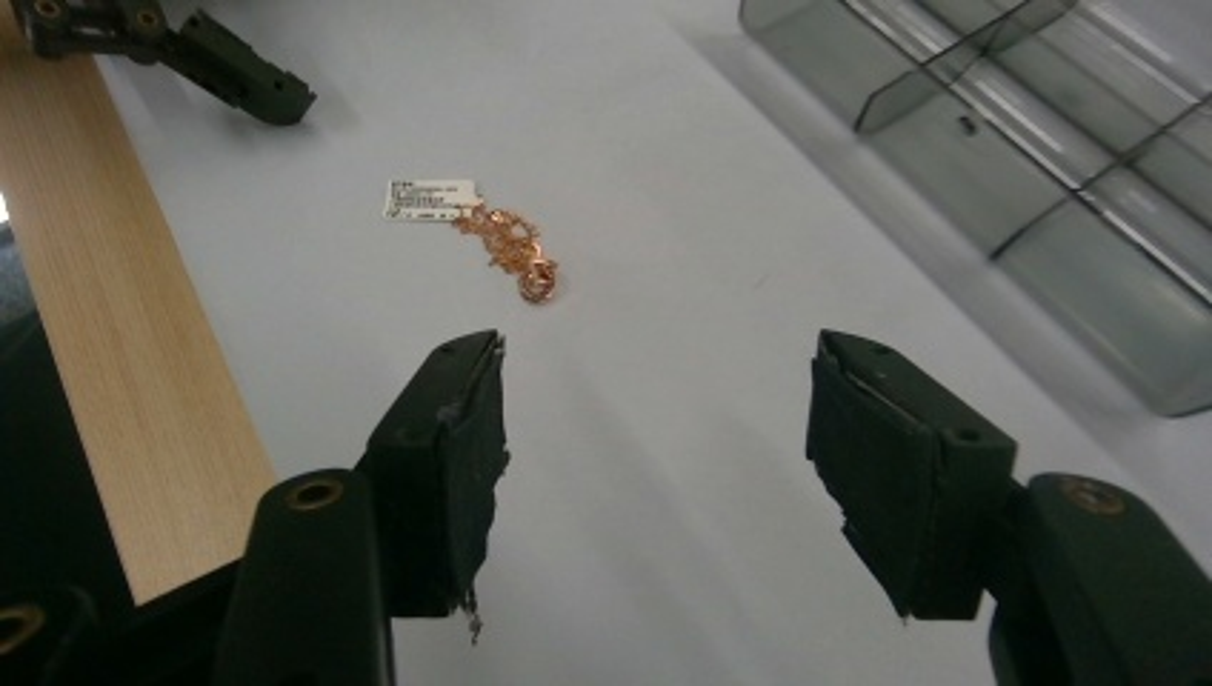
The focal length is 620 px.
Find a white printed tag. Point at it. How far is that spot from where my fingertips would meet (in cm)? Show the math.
Where the fingertips would meet: at (654, 378), depth ≈ 11.2 cm
White printed tag: at (421, 201), depth ≈ 20.7 cm
Ahead = object depth − fingertip depth = 20.7 − 11.2 = 9.5 cm
Right of the fingertips ≈ -7.0 cm
Down from the fingertips ≈ -5.4 cm
Total distance = √(ahead² + right² + down²) = √(9.5² + (-7.0)² + (-5.4)²) = 13.0 cm
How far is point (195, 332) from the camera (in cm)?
21.4
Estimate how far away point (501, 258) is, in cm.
19.9
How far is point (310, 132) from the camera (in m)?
0.22
